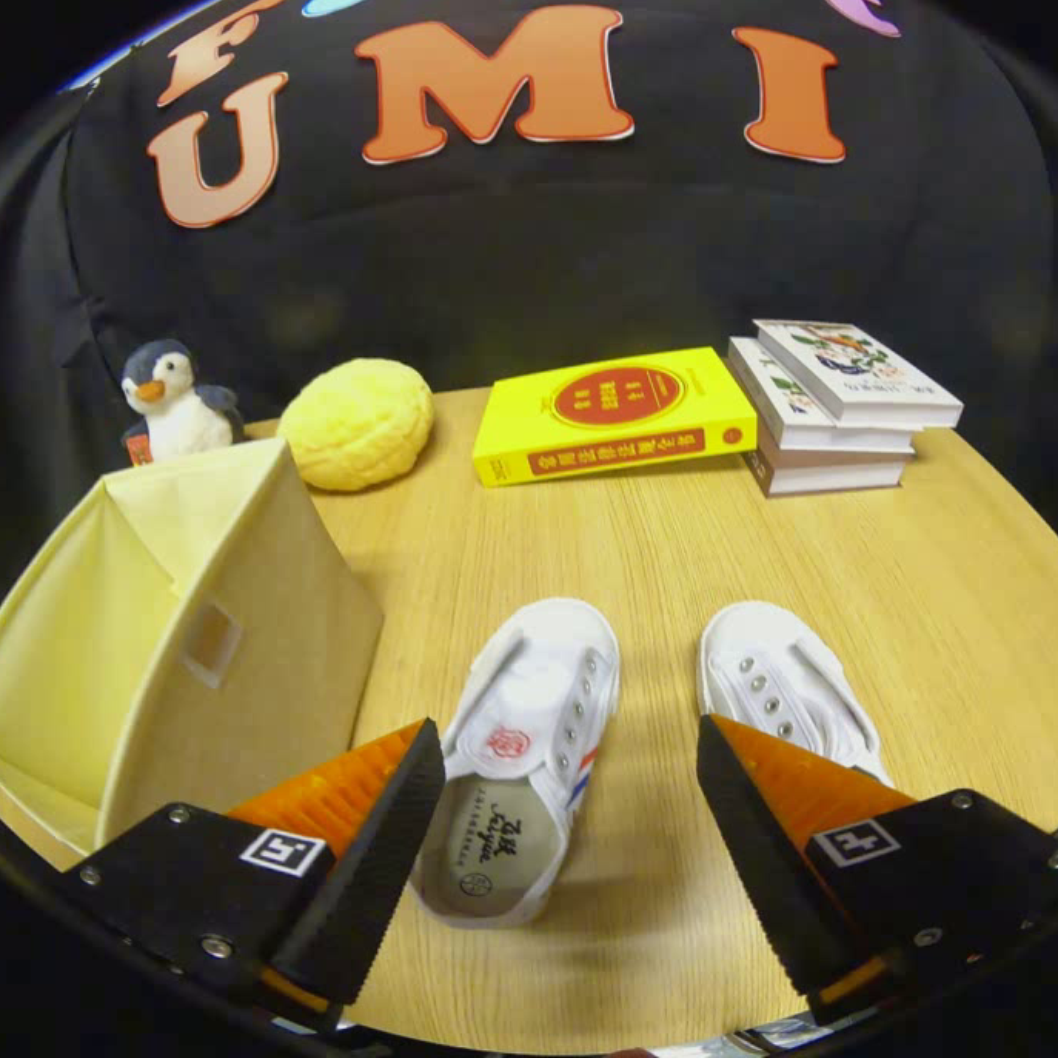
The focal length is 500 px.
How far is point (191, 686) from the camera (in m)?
0.151
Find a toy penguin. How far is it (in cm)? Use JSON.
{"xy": [196, 424], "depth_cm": 49.3}
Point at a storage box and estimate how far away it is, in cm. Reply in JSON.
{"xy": [160, 690], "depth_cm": 13.2}
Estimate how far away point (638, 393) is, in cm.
48.4
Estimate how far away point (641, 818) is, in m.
0.227
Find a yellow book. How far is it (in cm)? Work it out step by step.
Location: (647, 408)
Endpoints: (477, 433), (746, 396)
Apparent size = sqrt((746 - 477)^2 + (433 - 396)^2) = 272 px
Physical size ≈ 26.3 cm
Depth = focal length * physical size / apparent size = 500 * 26.3 / 272 = 48.3 cm
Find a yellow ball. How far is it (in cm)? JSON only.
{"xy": [353, 428], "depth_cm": 43.0}
